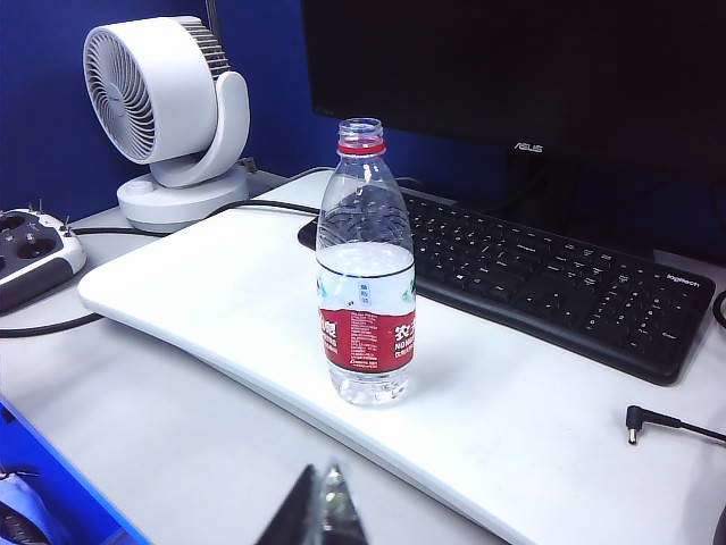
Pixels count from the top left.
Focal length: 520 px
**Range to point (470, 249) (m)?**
About 0.582 m

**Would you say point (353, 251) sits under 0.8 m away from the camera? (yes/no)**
Yes

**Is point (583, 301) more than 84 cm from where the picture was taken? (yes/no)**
No

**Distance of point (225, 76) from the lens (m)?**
About 0.756 m

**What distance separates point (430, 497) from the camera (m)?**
About 0.381 m

